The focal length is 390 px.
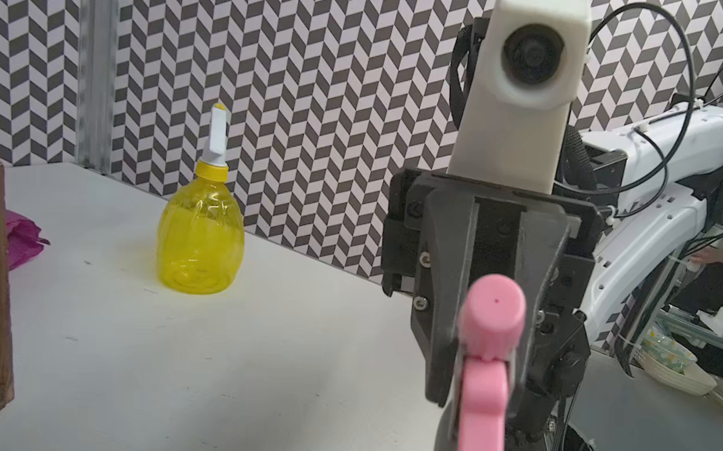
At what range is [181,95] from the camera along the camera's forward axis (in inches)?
29.33

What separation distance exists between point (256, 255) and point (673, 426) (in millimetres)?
673

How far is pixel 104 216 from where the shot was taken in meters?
0.62

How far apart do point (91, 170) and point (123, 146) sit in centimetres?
6.0

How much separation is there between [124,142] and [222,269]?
0.42 meters

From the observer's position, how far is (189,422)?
33.4 centimetres

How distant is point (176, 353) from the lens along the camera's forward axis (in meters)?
0.40

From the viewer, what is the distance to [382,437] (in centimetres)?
35.9

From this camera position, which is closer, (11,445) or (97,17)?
(11,445)

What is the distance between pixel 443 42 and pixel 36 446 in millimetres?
620

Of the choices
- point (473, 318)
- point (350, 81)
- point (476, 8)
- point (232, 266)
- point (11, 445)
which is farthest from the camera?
point (350, 81)

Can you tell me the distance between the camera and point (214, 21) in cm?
70.3

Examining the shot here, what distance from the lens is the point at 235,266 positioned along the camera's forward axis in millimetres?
509

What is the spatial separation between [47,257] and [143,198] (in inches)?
8.61

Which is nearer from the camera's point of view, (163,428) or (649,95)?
(163,428)

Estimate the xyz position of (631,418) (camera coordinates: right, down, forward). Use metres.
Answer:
(0.380, 0.256, 0.469)

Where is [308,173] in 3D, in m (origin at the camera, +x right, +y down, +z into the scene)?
(-0.083, -0.083, 0.724)

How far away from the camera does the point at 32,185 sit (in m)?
0.65

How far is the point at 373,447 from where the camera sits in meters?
0.35

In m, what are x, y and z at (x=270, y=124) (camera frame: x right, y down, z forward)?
(-0.144, -0.157, 0.722)

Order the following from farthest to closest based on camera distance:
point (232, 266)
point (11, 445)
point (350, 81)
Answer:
point (350, 81), point (232, 266), point (11, 445)

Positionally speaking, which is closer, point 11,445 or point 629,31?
point 11,445

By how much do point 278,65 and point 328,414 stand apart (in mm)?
534
